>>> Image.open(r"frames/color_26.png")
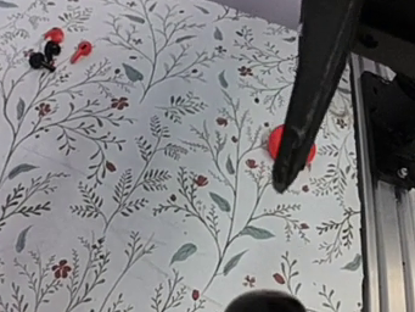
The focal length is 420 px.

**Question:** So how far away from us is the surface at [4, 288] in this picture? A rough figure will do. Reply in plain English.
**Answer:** Close to 0.26 metres.

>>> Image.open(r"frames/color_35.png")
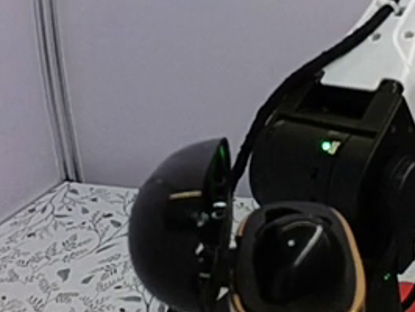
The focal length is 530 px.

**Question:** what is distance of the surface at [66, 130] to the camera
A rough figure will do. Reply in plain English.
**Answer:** Roughly 1.02 metres from the viewpoint.

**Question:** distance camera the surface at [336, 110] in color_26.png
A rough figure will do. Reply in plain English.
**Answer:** Close to 0.48 metres.

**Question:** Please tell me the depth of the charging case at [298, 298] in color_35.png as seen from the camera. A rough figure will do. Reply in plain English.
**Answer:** 0.08 metres from the camera.

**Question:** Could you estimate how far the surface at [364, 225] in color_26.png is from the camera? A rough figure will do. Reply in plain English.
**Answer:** Roughly 0.38 metres.

